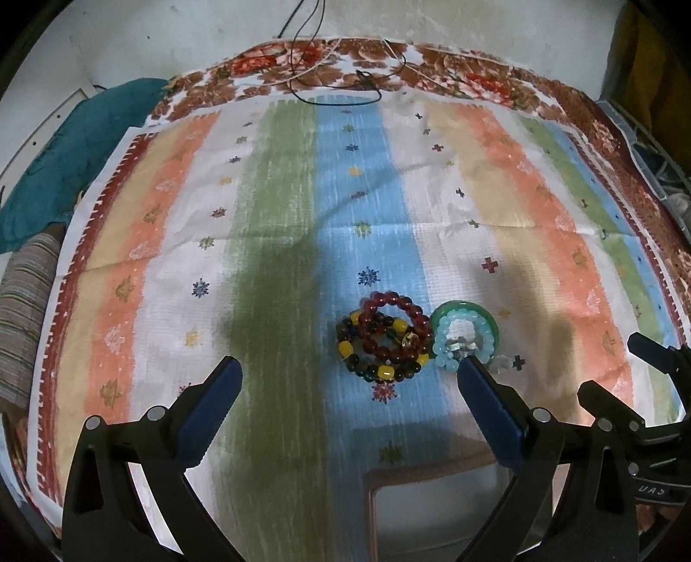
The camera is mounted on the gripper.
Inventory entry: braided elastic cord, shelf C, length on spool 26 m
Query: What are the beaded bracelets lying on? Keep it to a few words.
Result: On the striped tablecloth
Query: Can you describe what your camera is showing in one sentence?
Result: Two black gripper fingers reach over a table covered with a multicoloured striped cloth, with several bracelets lying near the middle and a pale tray-like object at the bottom edge.
Query: how far away is the spot at pixel column 445, row 265 from the camera in this shot
Answer in inches. Just the number.
Result: 10.9
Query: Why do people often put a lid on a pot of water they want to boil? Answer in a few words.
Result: To heat it faster
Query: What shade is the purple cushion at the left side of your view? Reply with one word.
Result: Teal
Query: Nearer to camera: the point at column 277, row 225, or the spot at pixel column 150, row 345?
Result: spot at pixel column 150, row 345
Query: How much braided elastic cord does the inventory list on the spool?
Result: The inventory lists 26 m of braided elastic cord.
Query: Work out how far the spot at pixel column 401, row 61 is from the camera's viewpoint. Answer in inches. Just the number.
Result: 21.0
